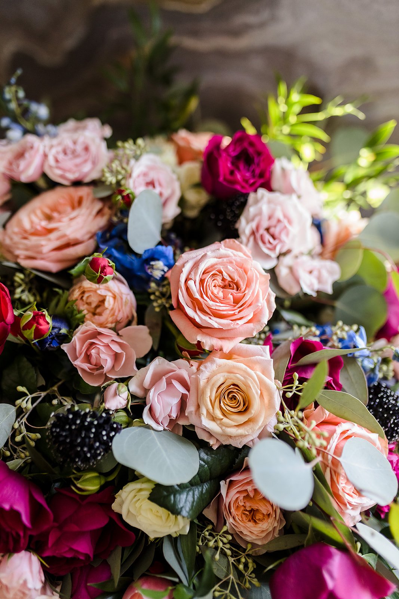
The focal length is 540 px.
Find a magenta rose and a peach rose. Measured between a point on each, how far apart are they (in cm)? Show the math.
Magenta rose: at (80, 530), depth ≈ 30.8 cm
Peach rose: at (334, 465), depth ≈ 32.0 cm
Offset in the image plane ≈ 15.0 cm
Depth offset = 32.0 − 30.8 = 1.2 cm
Straight-line distance = √(offset in the image plane² + depth offset²) = √(15.0² + 1.2²) = 15.0 cm
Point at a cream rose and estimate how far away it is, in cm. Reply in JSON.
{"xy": [234, 397], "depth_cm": 31.5}
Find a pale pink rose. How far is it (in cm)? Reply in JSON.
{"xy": [220, 295], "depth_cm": 31.9}
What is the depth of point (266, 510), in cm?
32.1
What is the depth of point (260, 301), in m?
0.321
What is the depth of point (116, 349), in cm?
33.1
